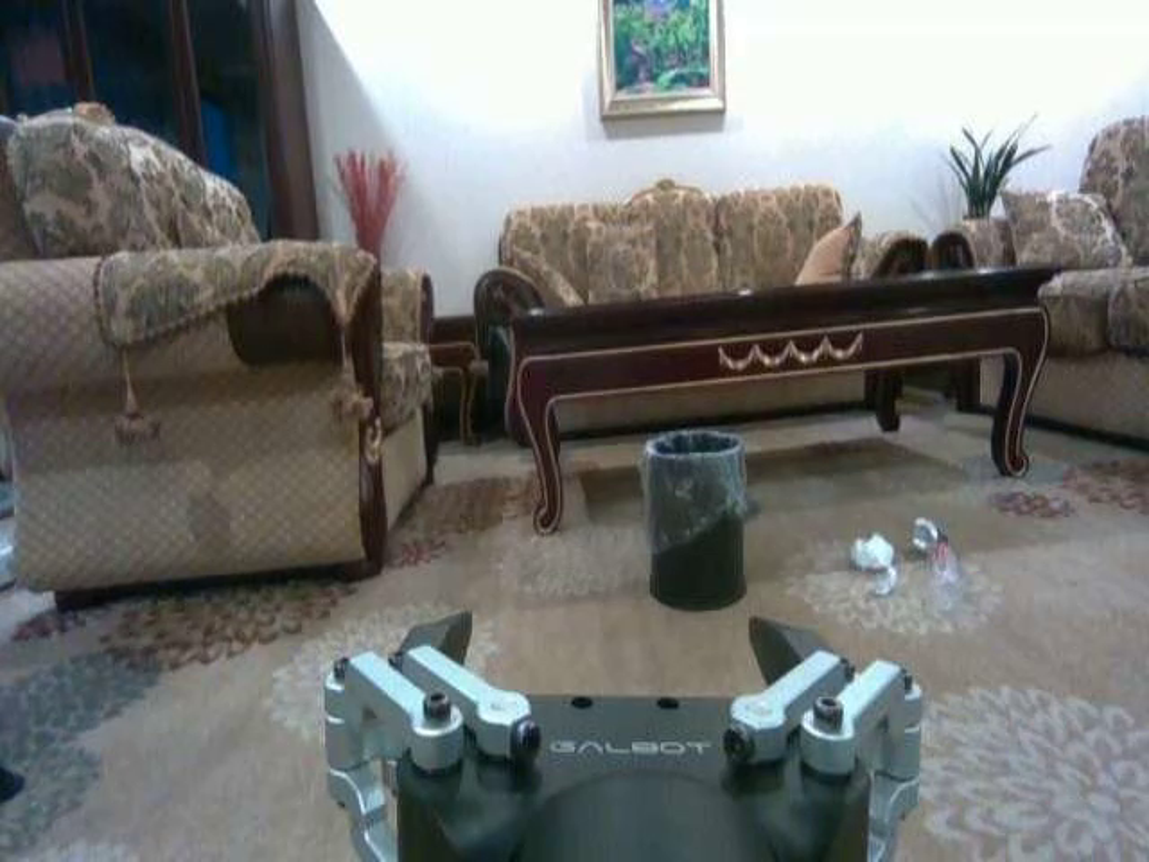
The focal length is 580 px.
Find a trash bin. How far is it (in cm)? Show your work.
Location: (692, 467)
Opposite edges: (647, 522), (742, 518)
Size in the image = sqrt((742 - 647)^2 + (522 - 518)^2) = 95 px
Physical size: about 20.5 cm
Depth = focal length * physical size / size in the image = 580 * 20.5 / 95 = 125.2 cm
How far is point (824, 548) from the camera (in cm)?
147.6
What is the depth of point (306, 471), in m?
1.49
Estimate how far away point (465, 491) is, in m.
2.22
